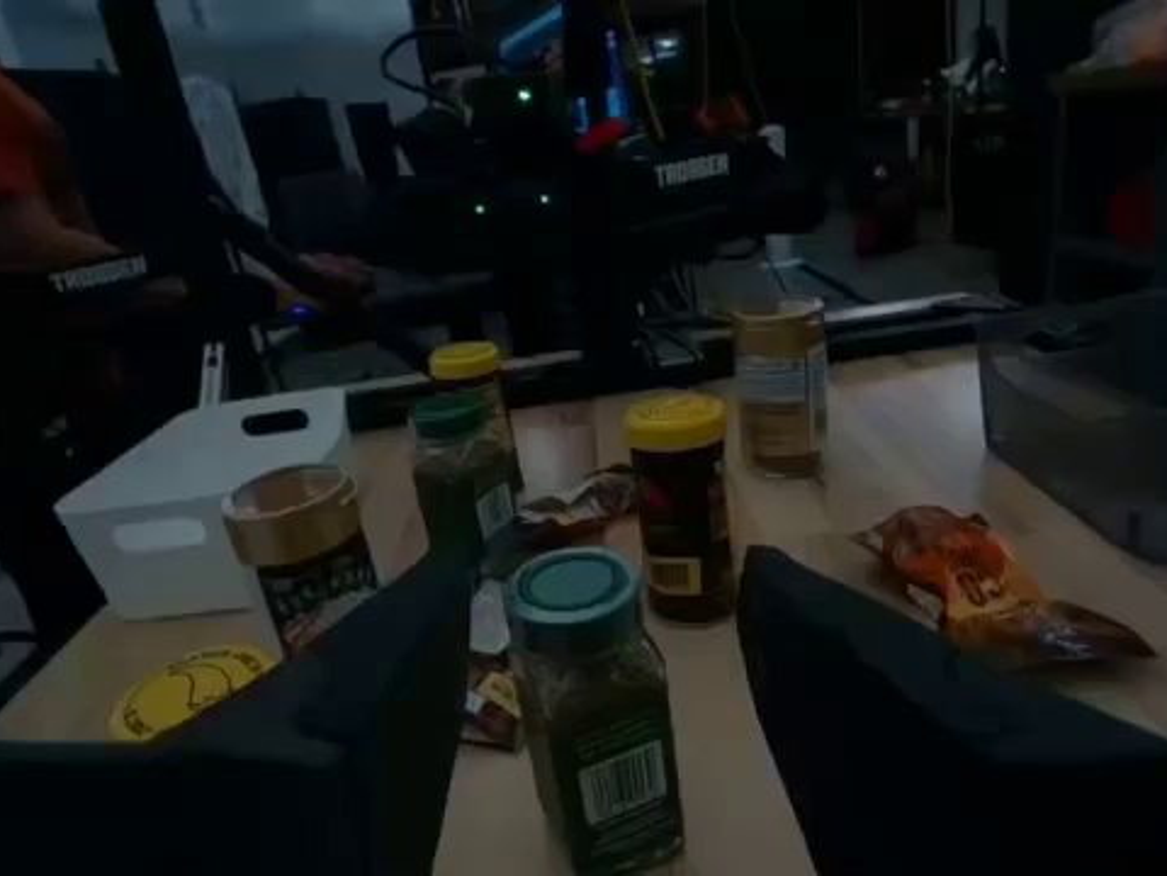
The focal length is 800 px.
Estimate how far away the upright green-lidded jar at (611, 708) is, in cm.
25.2
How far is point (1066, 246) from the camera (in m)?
2.917
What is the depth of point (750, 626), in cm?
9.9
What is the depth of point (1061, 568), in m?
0.387
